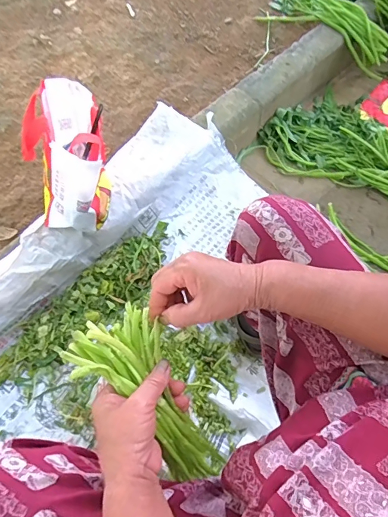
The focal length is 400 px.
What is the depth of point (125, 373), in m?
0.39
